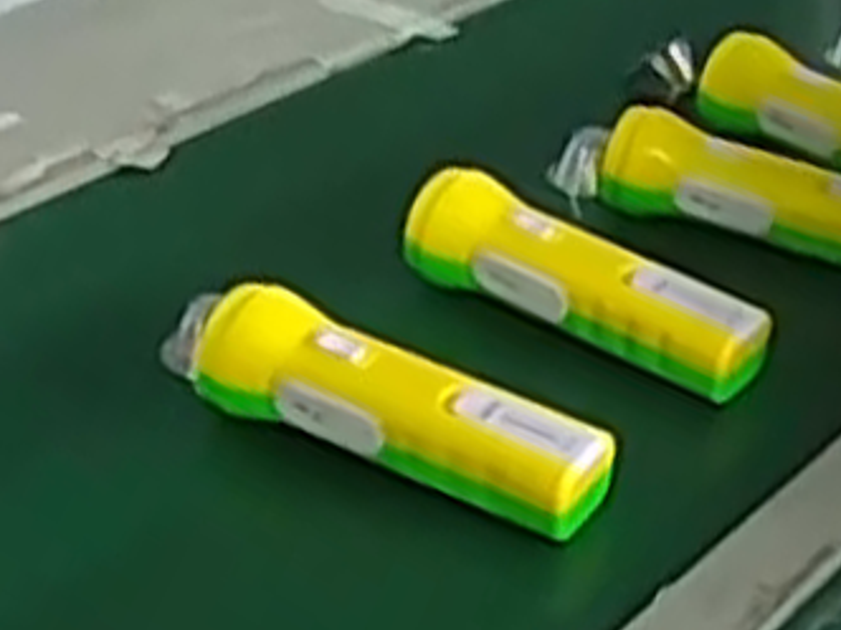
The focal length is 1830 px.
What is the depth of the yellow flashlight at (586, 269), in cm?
78.6
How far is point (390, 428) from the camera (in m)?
0.69
